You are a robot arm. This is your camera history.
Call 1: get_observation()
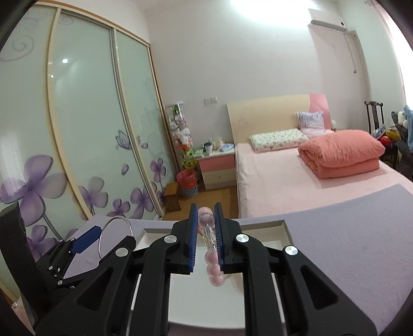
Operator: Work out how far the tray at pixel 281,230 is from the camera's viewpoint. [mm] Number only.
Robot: 277
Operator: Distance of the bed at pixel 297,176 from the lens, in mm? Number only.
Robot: 1050
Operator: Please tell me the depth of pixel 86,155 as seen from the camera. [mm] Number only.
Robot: 880
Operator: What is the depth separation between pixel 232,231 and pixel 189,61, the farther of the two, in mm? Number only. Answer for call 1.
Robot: 1770
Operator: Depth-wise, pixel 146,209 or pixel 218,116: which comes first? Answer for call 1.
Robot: pixel 146,209
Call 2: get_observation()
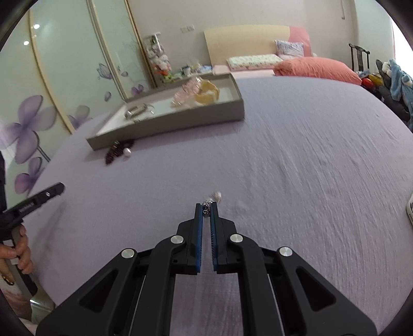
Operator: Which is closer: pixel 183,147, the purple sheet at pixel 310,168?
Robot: purple sheet at pixel 310,168
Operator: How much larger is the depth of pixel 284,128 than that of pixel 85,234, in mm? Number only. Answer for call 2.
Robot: 58
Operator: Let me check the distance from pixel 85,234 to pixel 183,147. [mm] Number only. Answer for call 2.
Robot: 183
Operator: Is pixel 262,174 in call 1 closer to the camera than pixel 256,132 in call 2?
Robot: nope
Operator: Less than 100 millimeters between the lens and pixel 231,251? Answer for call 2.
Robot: yep
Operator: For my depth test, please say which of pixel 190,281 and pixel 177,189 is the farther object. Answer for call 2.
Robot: pixel 177,189
